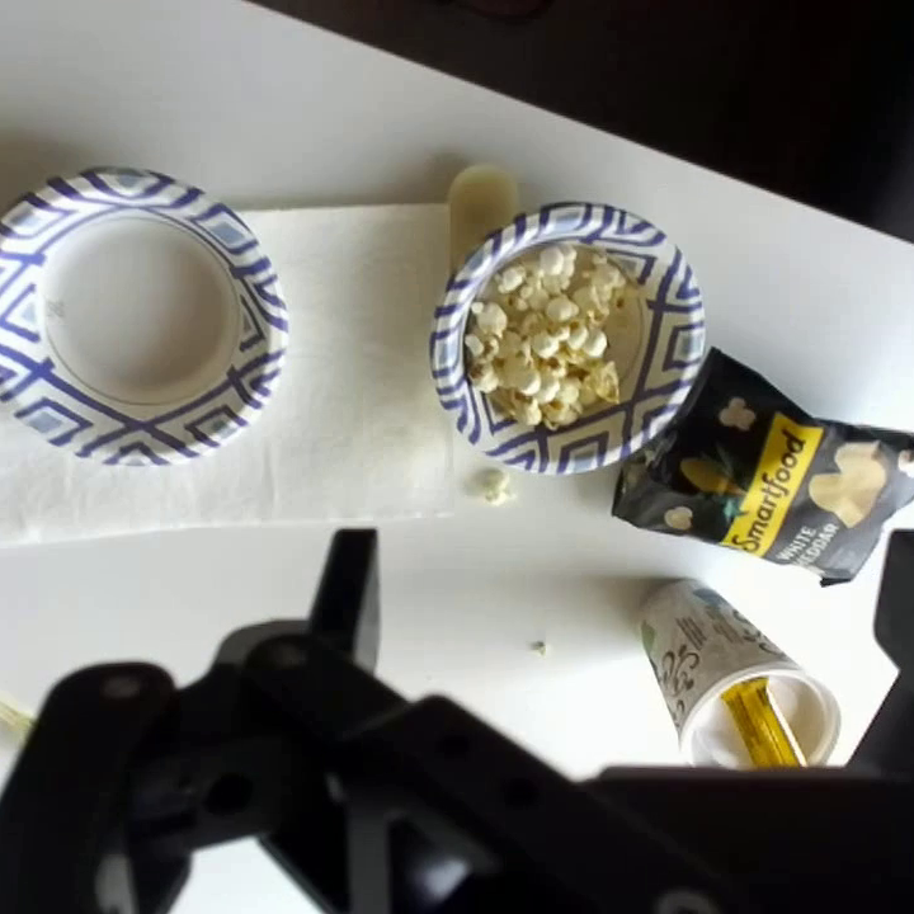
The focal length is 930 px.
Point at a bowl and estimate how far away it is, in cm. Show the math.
Location: (125, 287)
Edges: (110, 167), (148, 464)
Size in pixels = sqrt((148 - 110)**2 + (464 - 167)**2) = 299 px
True size ~ 14.6 cm
Distance = focal length * true size / size in pixels = 930 * 14.6 / 299 = 45.4 cm
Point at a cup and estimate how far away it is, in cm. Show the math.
Location: (706, 645)
Edges: (681, 744), (769, 641)
Size in pixels = sqrt((769 - 681)**2 + (744 - 641)**2) = 135 px
True size ~ 7.5 cm
Distance = focal length * true size / size in pixels = 930 * 7.5 / 135 = 51.7 cm
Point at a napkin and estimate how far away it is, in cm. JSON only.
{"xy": [339, 458], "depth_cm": 53.1}
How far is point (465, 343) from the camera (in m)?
0.509
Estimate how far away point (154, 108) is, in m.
0.452
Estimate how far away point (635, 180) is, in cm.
50.2
